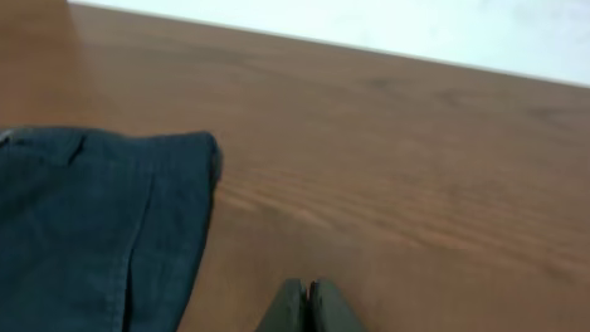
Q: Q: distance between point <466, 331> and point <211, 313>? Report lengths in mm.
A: 163 mm
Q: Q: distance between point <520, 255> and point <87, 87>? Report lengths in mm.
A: 472 mm
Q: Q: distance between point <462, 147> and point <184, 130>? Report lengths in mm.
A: 285 mm
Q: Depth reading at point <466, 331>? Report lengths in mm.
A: 261 mm
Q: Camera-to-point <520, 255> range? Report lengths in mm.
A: 309 mm
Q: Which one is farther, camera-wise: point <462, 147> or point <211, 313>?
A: point <462, 147>
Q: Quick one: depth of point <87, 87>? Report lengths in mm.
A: 474 mm
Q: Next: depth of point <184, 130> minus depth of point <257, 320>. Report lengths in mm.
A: 155 mm
